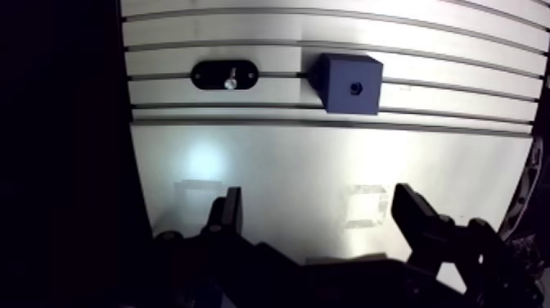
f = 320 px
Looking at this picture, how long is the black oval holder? 105 millimeters
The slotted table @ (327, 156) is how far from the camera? 516 millimeters
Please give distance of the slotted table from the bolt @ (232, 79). 205 millimeters
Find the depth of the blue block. 410 millimeters
